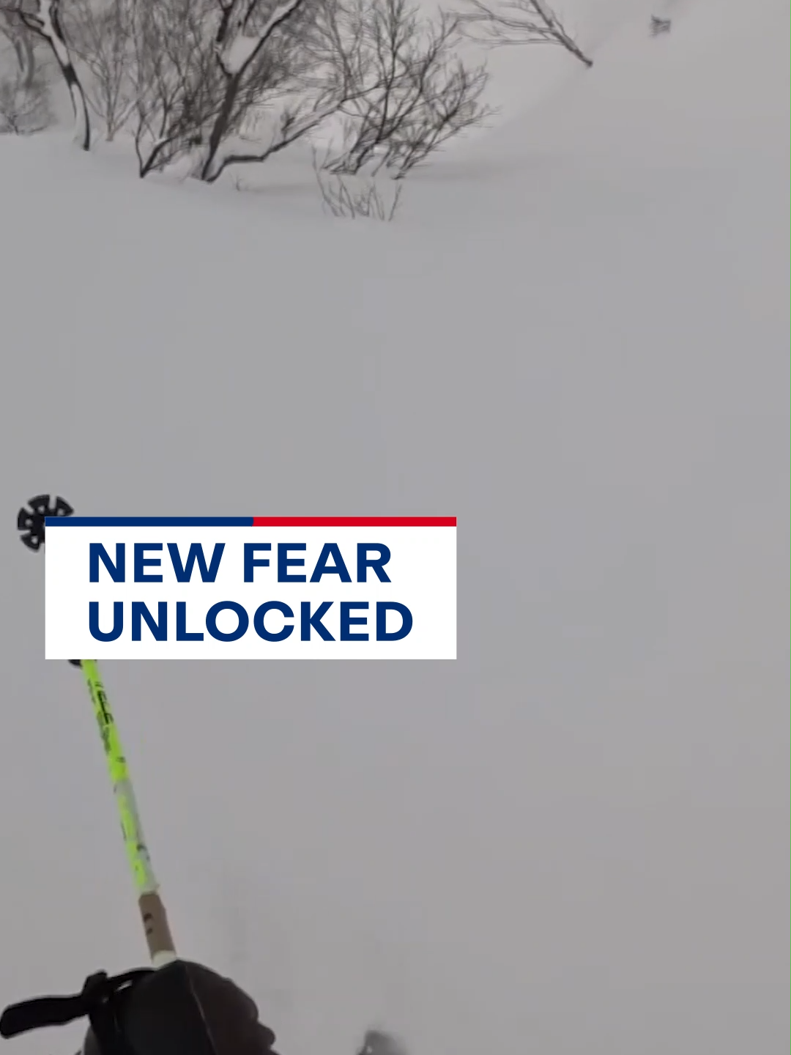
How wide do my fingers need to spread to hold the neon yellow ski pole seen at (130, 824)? 1.9 centimetres
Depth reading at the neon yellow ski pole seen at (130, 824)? 112.5 centimetres
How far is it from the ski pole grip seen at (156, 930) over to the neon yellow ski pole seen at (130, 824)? 13.2 centimetres
